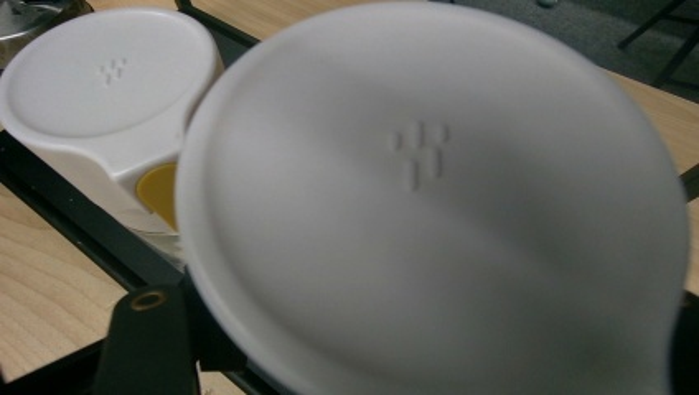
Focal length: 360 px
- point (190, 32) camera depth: 110 millimeters.
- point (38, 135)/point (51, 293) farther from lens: Point (51, 293).
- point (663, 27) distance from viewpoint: 1294 millimeters.
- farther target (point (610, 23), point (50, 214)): Point (610, 23).
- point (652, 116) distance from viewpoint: 277 millimeters.
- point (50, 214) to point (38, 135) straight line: 169 millimeters.
